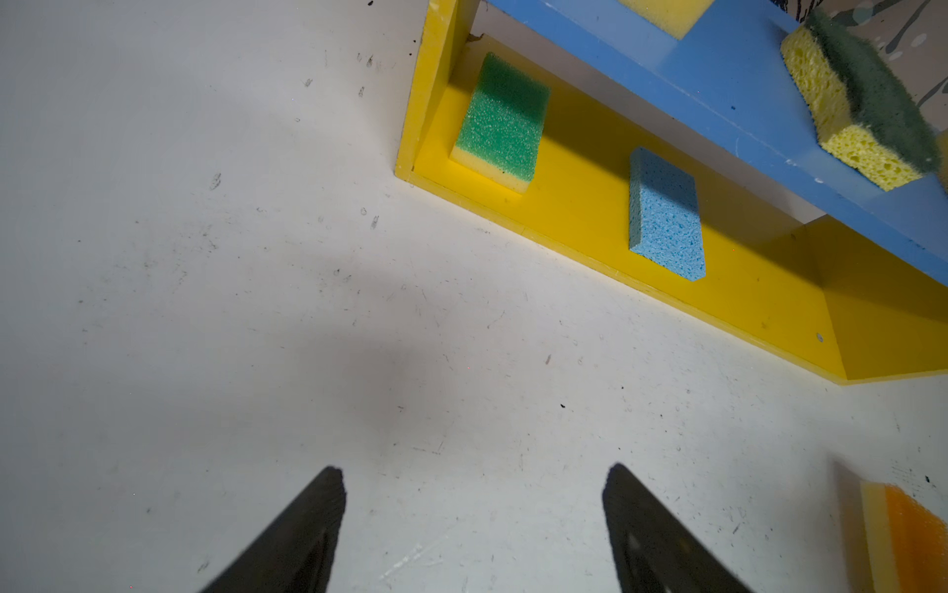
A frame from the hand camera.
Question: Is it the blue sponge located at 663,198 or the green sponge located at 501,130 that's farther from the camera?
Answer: Looks like the blue sponge.

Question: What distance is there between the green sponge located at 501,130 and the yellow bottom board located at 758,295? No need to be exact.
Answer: About 32 centimeters, straight-line.

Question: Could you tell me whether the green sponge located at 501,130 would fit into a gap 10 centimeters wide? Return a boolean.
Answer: true

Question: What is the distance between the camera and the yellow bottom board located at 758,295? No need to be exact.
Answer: About 35 centimeters from the camera.

